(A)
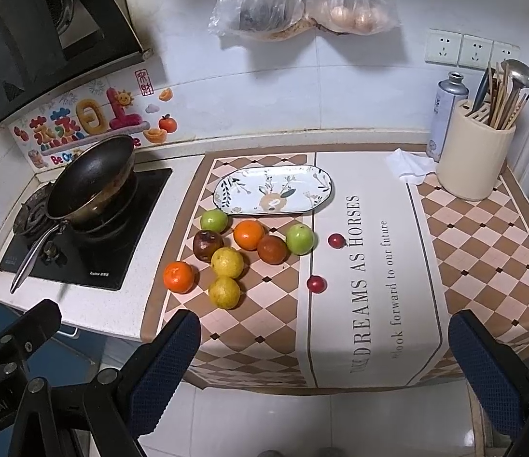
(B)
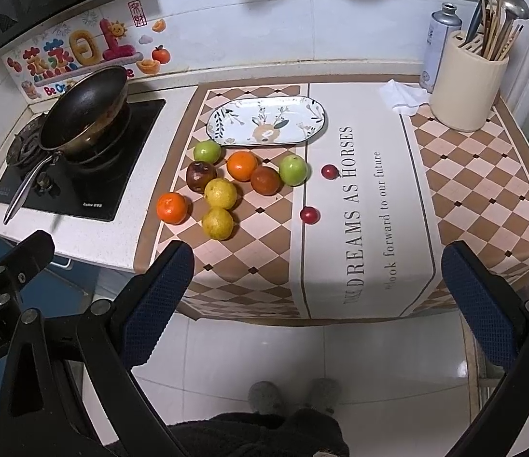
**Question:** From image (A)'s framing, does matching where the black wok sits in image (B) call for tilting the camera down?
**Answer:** yes

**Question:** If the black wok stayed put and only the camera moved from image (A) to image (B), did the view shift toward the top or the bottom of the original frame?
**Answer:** the bottom

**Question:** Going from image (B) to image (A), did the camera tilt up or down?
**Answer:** up

